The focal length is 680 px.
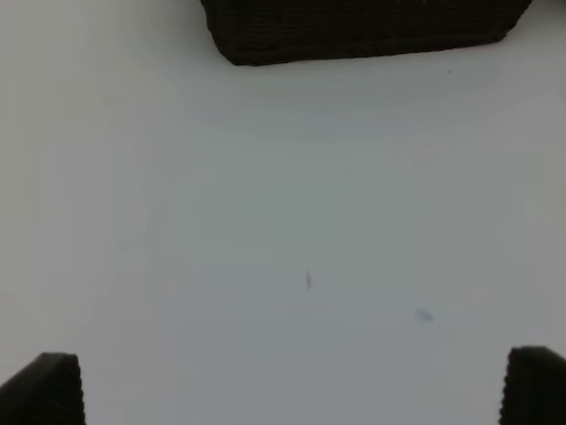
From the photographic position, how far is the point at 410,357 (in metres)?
0.385

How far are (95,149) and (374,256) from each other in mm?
199

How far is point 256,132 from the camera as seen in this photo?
47.5 cm

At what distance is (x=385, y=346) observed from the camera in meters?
0.388

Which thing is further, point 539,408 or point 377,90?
point 377,90

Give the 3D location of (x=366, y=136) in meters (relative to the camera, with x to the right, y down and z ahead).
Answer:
(0.059, -0.053, 0.481)

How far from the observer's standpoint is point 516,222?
0.434 metres

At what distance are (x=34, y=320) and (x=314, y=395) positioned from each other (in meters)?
0.159

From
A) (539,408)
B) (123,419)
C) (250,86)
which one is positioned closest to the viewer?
(539,408)

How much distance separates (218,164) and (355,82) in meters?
0.127

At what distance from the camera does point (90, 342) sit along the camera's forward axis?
0.375 m

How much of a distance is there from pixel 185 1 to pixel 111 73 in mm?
102

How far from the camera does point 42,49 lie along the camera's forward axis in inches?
20.37

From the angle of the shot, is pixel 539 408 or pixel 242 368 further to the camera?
pixel 242 368

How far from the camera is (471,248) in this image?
1.416 feet

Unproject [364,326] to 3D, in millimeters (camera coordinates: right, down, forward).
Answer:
(47, 66, 396)

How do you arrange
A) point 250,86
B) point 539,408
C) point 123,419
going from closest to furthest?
point 539,408, point 123,419, point 250,86

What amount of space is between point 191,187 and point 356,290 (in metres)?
0.128

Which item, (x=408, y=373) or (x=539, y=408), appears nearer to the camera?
(x=539, y=408)

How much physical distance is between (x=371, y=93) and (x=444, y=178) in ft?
0.305

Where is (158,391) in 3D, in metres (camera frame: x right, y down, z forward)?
(-0.066, 0.094, 0.362)

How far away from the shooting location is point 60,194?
0.434 m

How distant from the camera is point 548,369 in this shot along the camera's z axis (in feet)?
0.358
